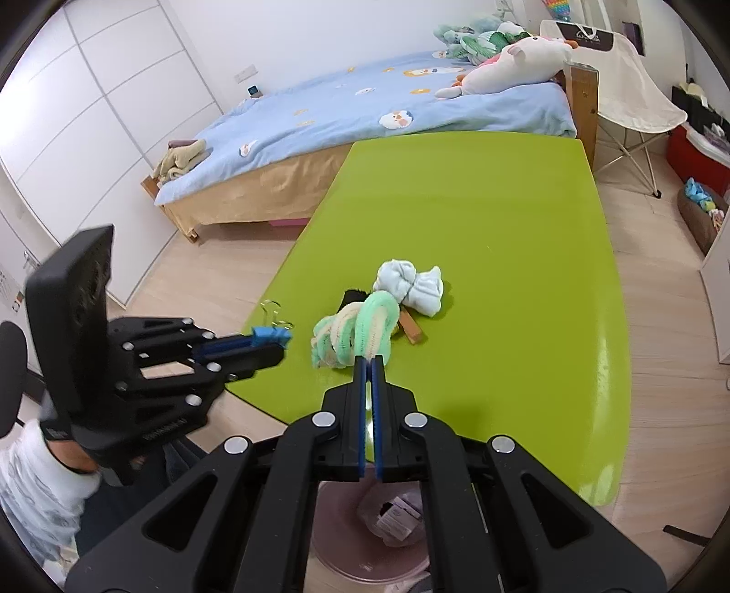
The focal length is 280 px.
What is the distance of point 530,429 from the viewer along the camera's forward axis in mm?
179

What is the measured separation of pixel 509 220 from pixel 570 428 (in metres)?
0.254

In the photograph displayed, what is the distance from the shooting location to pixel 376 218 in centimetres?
39.8

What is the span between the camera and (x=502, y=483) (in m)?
0.051

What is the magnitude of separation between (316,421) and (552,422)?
20.5cm

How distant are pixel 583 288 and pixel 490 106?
444 mm

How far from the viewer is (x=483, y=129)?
462 millimetres

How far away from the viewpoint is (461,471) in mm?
57

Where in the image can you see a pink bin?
(347, 548)

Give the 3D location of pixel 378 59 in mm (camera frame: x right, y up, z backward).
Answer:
(80, 1420, -1247)

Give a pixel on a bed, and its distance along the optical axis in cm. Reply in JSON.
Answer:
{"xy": [365, 114], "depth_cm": 61.1}

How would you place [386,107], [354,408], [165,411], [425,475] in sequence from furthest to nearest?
[386,107] → [165,411] → [354,408] → [425,475]

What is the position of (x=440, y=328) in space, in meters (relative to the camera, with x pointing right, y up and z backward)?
(0.072, -0.032, -0.262)

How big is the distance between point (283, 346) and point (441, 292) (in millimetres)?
156

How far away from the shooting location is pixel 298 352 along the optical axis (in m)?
0.300

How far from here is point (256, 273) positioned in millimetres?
1089

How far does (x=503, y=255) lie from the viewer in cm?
28.8

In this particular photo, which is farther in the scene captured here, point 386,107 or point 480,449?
point 386,107

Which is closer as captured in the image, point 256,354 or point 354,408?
point 354,408
